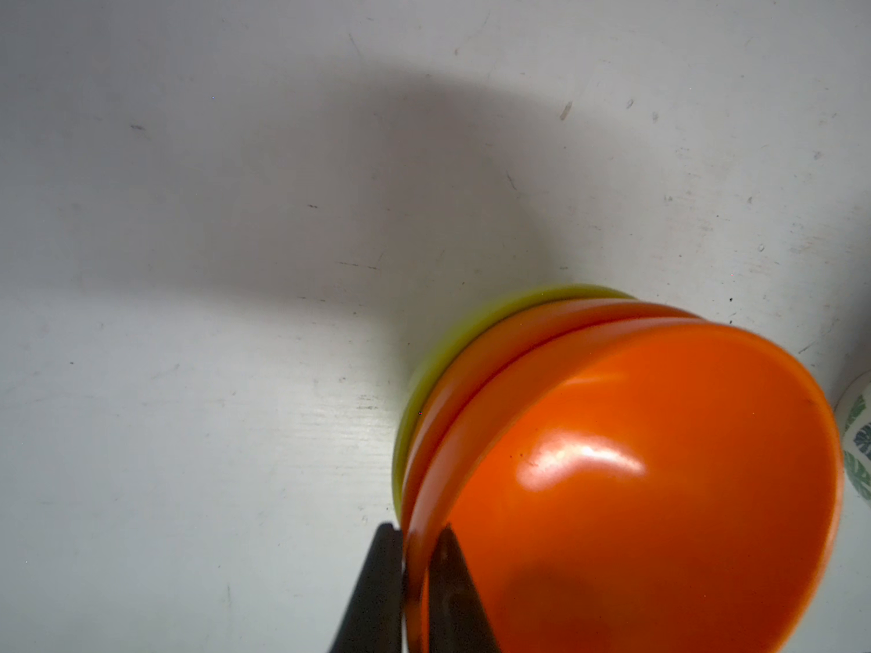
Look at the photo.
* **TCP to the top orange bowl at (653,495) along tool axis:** 28 millimeters
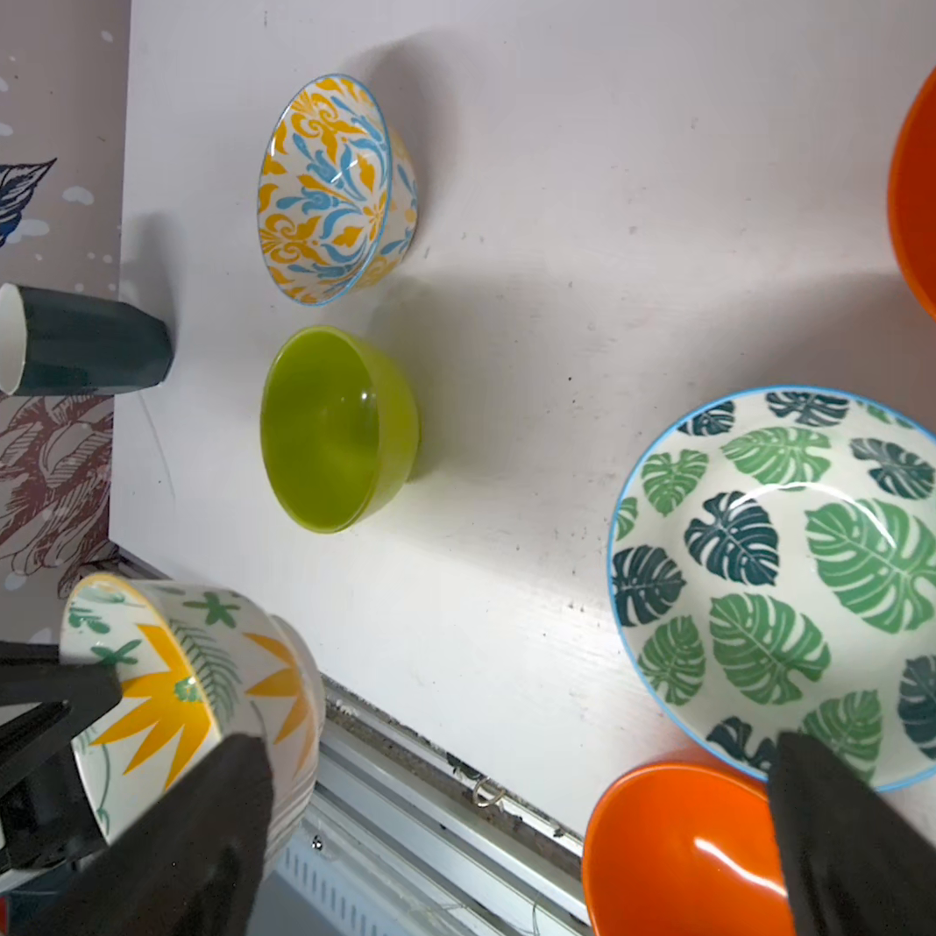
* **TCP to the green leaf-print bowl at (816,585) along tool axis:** 114 millimeters
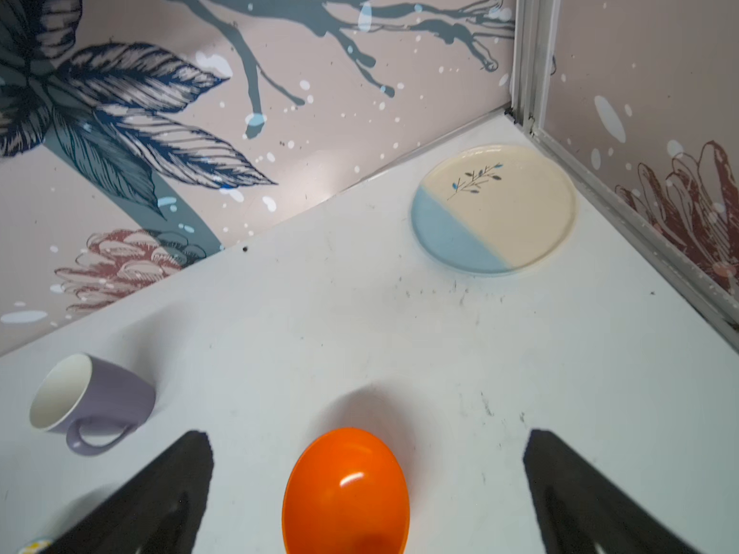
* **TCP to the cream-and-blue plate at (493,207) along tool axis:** 361 millimeters
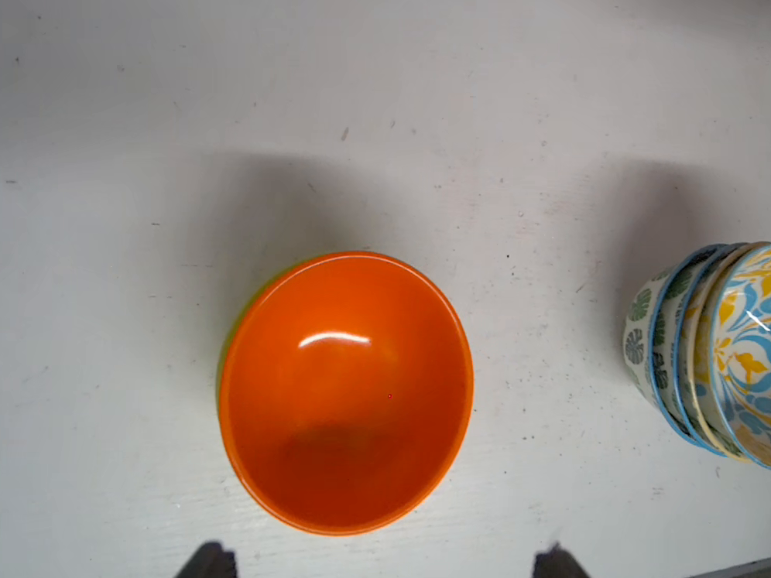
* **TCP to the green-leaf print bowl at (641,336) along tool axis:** 209 millimeters
